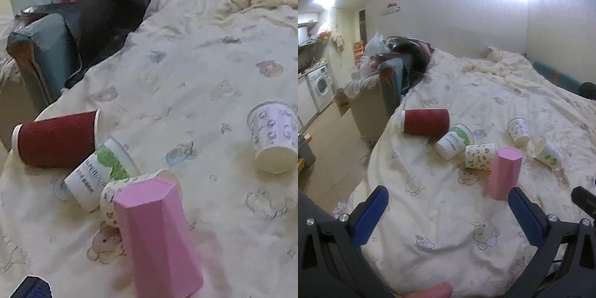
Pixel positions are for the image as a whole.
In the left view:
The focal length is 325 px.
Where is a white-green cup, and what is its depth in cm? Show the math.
Pixel: (100, 174)
Opposite edges: (73, 197), (128, 153)
Size in pixels = sqrt((128 - 73)^2 + (197 - 153)^2) = 70 px
Real size: about 8.2 cm
Depth = focal length * real size / size in pixels = 325 * 8.2 / 70 = 38.1 cm
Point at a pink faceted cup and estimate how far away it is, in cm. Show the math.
Pixel: (157, 240)
Opposite edges: (125, 249), (189, 232)
Size in pixels = sqrt((189 - 125)^2 + (249 - 232)^2) = 66 px
Real size: about 5.4 cm
Depth = focal length * real size / size in pixels = 325 * 5.4 / 66 = 26.6 cm
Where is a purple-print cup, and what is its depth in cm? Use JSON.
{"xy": [276, 137], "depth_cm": 36.4}
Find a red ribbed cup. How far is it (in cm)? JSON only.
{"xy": [58, 145], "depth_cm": 41.3}
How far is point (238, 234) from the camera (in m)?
0.328
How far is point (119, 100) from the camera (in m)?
0.570
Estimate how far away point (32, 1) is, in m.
1.053
